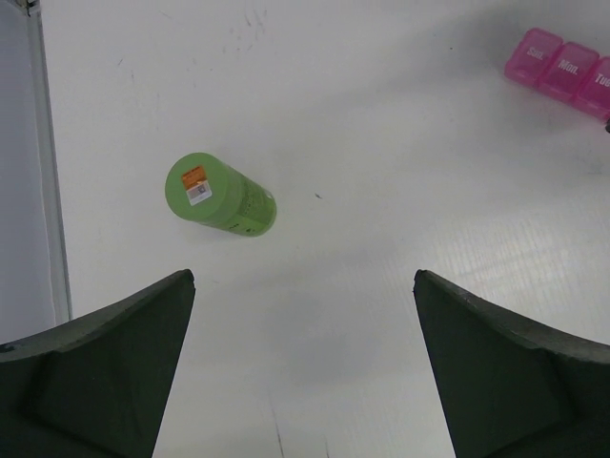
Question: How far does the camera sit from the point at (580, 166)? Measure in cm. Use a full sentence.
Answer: The point at (580, 166) sits 29.1 centimeters from the camera.

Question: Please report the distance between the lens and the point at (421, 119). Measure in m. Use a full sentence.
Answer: In camera coordinates, the point at (421, 119) has a depth of 0.327 meters.

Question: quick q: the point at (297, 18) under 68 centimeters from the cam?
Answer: Yes.

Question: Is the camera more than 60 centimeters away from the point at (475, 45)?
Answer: No.

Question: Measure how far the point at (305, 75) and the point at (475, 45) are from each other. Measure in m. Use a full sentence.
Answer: The point at (475, 45) lies at a distance from the point at (305, 75) of about 0.154 meters.

